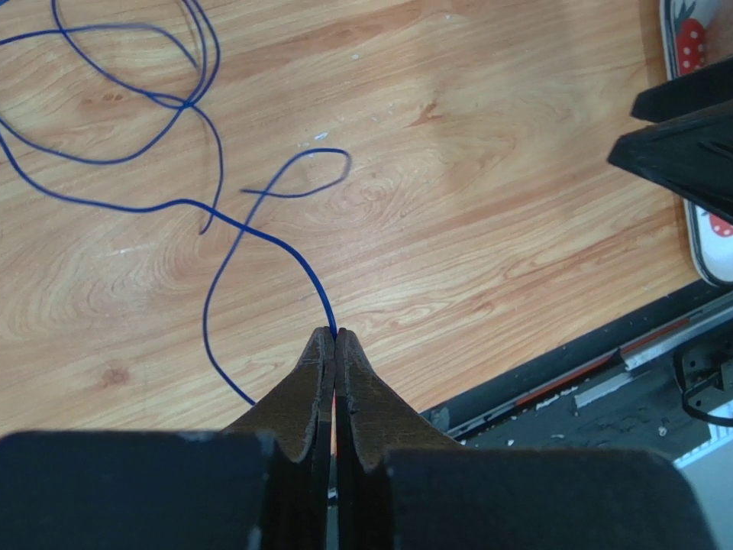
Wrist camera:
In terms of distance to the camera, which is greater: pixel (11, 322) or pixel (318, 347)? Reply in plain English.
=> My answer is pixel (11, 322).
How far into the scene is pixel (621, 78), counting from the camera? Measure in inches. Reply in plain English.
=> Somewhere near 14.9in.
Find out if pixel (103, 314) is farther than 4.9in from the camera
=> yes
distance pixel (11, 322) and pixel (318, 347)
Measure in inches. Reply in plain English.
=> Straight line: 9.8in.
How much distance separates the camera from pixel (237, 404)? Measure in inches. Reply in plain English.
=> Looks like 12.9in.
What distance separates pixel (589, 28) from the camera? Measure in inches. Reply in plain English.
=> It's about 14.2in away.
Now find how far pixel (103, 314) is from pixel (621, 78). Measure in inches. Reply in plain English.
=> Approximately 15.7in.
